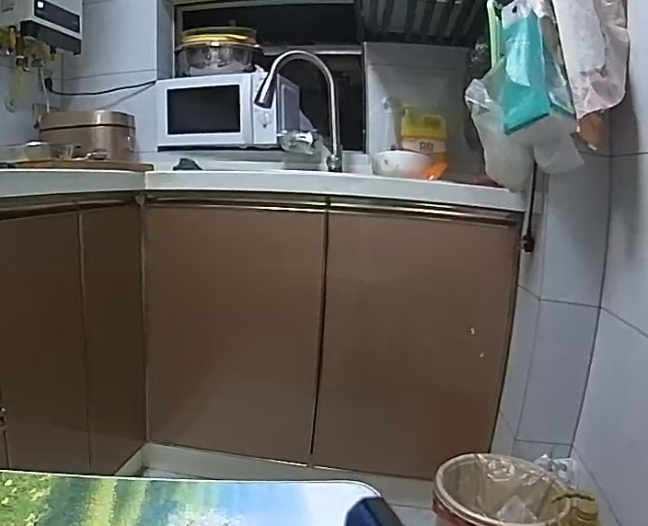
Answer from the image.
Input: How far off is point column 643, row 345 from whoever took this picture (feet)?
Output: about 2.9 ft
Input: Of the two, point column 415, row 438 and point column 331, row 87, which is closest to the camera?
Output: point column 415, row 438
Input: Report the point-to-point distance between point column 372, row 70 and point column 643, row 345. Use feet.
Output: about 4.1 ft
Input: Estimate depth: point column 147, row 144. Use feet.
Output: about 6.1 ft
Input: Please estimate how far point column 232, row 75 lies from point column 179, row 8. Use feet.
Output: about 1.5 ft
